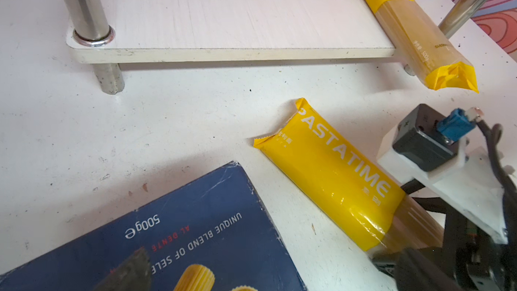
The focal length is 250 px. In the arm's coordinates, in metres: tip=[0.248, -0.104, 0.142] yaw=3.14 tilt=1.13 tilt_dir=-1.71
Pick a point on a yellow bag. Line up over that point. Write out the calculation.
Yellow bag: at (443, 68)
Where the gripper would land: (240, 286)
Offset right in the image: about 0.224 m
Offset up in the image: about 0.206 m
Image right, in the arm's axes = (cos(yaw), sin(yaw)) = (cos(3.14), sin(3.14)) = (-1.000, 0.002)
Image up, in the arm's axes = (-sin(yaw), cos(yaw)) = (-0.002, -1.000)
Move = offset right * image right + offset up * image up = 0.224 * (-1.000, 0.002) + 0.206 * (-0.002, -1.000) = (-0.224, -0.206) m
New position = tip + move = (0.248, -0.104) + (-0.224, -0.206) = (0.024, -0.310) m
Distance to move = sqrt((-0.224)^2 + (-0.206)^2) = 0.304 m
Lined up to begin with (within 0.02 m)? 0.304 >= 0.02, so no
